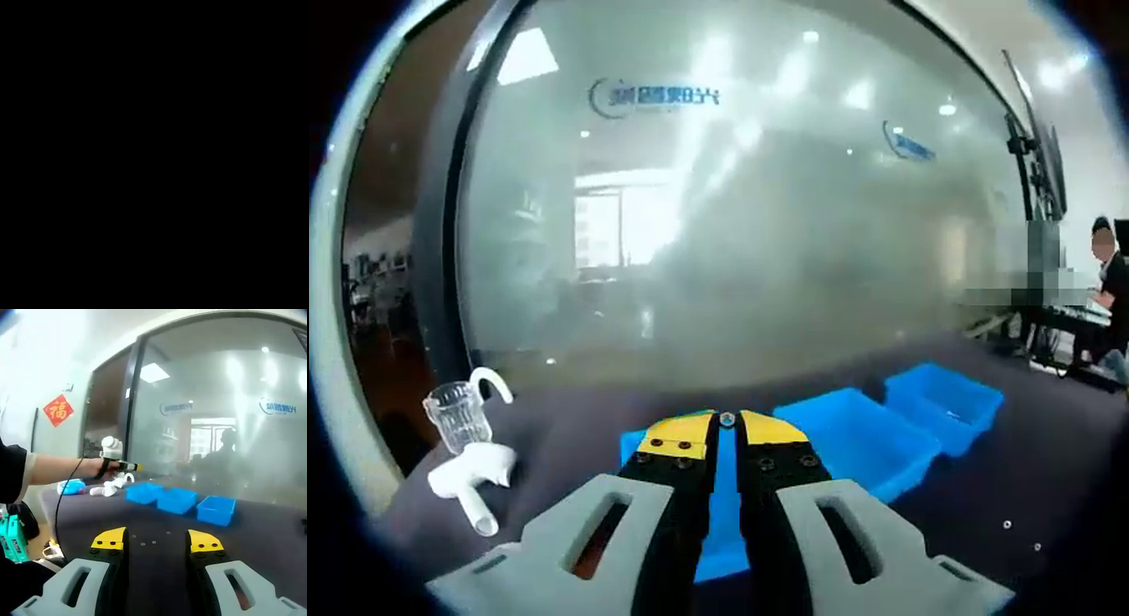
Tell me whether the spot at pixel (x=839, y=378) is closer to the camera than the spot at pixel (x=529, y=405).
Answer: no
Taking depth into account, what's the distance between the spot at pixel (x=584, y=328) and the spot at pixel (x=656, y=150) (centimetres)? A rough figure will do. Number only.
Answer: 32
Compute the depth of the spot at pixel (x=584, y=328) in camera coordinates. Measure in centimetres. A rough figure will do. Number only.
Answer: 41
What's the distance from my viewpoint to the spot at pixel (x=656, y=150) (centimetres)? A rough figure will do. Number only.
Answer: 39
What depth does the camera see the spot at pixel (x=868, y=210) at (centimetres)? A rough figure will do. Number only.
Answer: 51
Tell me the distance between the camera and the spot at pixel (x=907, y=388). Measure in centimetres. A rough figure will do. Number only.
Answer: 32
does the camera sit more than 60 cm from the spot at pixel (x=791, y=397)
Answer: no
